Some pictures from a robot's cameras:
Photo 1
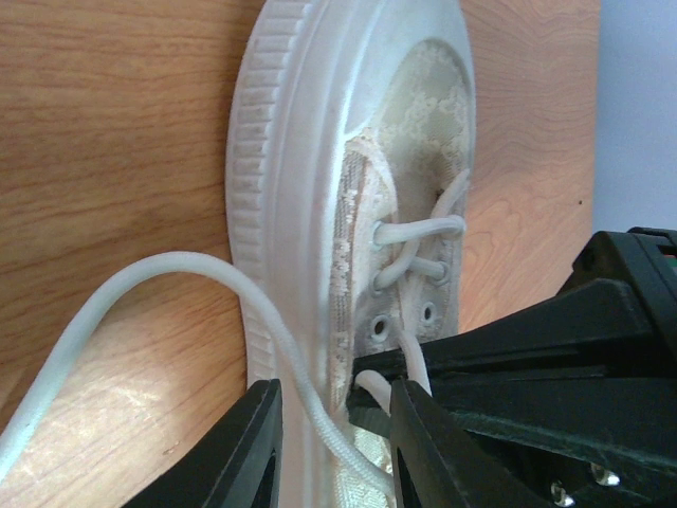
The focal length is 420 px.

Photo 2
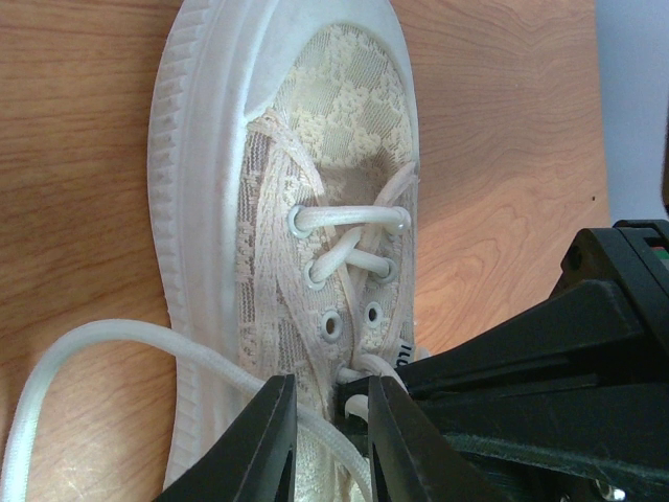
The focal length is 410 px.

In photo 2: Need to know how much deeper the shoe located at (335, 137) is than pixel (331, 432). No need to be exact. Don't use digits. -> Four centimetres
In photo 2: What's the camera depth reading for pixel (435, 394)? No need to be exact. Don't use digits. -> Eleven centimetres
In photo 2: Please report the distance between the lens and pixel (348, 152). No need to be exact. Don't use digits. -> Fifteen centimetres
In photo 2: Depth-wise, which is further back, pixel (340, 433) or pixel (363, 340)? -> Pixel (363, 340)
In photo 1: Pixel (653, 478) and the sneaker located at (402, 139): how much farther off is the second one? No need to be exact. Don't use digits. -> Six centimetres
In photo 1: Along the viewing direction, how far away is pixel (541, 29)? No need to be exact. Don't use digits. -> Thirty-five centimetres
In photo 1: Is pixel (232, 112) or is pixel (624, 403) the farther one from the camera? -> Pixel (232, 112)
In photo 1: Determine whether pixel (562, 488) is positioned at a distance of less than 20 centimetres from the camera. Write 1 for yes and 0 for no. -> 1
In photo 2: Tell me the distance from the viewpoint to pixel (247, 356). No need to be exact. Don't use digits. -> Ten centimetres
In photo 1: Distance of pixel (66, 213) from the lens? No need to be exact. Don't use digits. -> Ten centimetres
